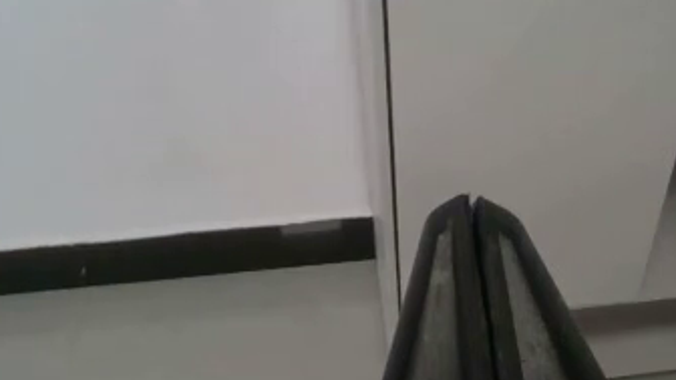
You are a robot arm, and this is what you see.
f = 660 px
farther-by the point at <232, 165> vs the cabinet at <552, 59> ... 299 mm
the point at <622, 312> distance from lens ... 668 mm
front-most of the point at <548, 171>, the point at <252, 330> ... the point at <548, 171>
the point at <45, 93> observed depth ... 667 mm
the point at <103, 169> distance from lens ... 712 mm
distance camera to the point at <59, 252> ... 756 mm
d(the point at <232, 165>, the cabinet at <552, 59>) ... 393 mm
